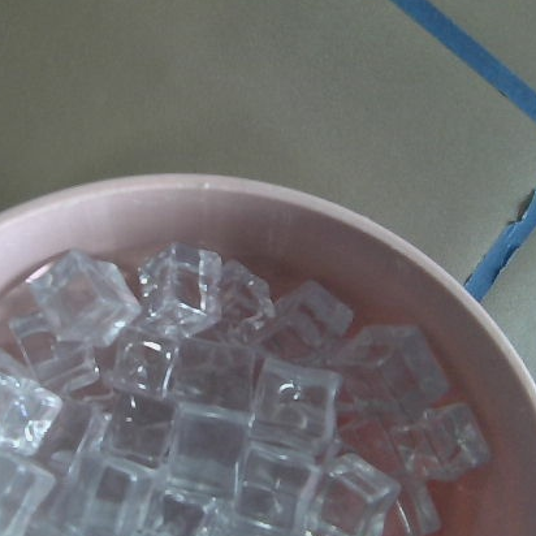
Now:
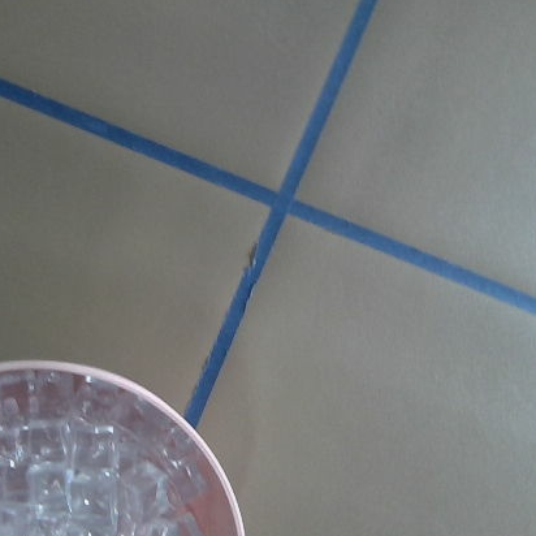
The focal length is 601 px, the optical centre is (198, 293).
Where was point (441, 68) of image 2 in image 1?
out of view
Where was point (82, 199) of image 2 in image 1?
[315, 55]
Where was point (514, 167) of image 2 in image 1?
out of view
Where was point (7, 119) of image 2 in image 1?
out of view
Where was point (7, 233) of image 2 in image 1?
[195, 68]
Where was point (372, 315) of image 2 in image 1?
out of view
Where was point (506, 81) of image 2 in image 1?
out of view
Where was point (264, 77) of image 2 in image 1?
out of view
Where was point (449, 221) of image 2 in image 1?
out of view
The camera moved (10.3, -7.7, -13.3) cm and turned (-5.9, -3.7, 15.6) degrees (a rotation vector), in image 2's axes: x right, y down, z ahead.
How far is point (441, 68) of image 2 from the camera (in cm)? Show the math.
Same point in image 1: out of view, so can't triangulate
Depth by eye ≈ 36.9 cm
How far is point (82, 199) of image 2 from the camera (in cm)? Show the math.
Same point in image 1: (315, 55)
Lens distortion: small
Without the rotation = (315, 55) rotated by (5.9, 3.7, -15.6) degrees = (281, -53)
Disparity in y = -53 − 199 = -252 px
Pixels from centre = -53 − 293 = -346 px
Depth = (focal length × move down − pixels from centre × move ahead) ÷ disparity = (601 × (-7.7) − (-346) × (-13.3)) ÷ (-252) = (-4627.7 − 4601.8) ÷ (-252) = -9229.5 ÷ (-252) = 36.6 cm
